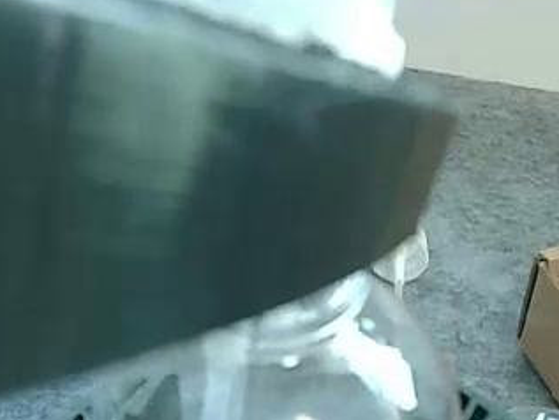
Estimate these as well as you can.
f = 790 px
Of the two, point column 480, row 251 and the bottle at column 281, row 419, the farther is point column 480, row 251.
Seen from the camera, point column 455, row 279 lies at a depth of 12.5 in.
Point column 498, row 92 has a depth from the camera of 17.7 in.
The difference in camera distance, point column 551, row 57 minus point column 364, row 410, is 13.8 in.
